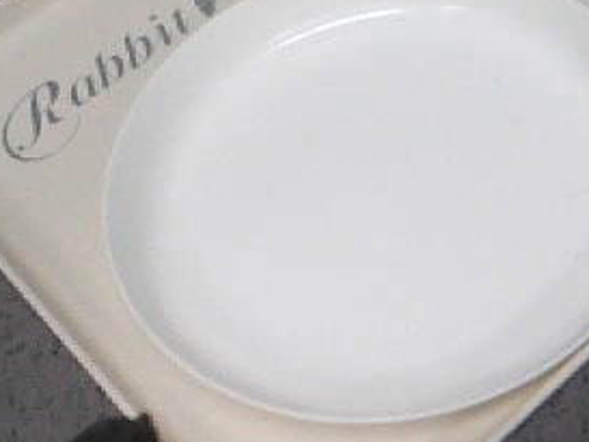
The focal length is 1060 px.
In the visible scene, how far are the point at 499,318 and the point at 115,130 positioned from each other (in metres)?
0.16

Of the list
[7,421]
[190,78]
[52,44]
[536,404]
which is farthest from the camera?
[52,44]

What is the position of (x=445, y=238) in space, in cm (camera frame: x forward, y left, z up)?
(33.9, -4.9, -0.6)

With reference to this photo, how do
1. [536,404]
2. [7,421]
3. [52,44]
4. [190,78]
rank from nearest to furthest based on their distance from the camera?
[536,404] → [7,421] → [190,78] → [52,44]

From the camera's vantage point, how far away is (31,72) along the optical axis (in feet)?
1.38

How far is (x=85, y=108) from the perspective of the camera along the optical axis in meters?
0.41

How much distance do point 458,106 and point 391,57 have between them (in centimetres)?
3.4

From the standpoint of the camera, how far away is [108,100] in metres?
0.41

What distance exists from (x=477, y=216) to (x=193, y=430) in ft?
0.37

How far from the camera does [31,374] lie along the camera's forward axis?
0.35m

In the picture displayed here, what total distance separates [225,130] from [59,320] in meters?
0.09

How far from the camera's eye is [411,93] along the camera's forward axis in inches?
14.68

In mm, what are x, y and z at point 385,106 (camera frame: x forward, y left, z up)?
(373, -32, 40)

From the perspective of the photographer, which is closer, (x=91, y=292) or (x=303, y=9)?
(x=91, y=292)

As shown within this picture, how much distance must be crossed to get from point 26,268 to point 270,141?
0.09 meters

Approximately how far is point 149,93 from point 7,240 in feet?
0.23

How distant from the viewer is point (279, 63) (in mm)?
391

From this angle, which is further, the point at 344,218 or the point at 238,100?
the point at 238,100

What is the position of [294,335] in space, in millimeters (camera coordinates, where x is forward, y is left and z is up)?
(332, 0, -36)

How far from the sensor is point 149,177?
0.37m

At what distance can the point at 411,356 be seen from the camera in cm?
31.9

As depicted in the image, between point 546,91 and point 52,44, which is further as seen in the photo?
point 52,44

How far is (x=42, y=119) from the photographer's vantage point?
1.336ft
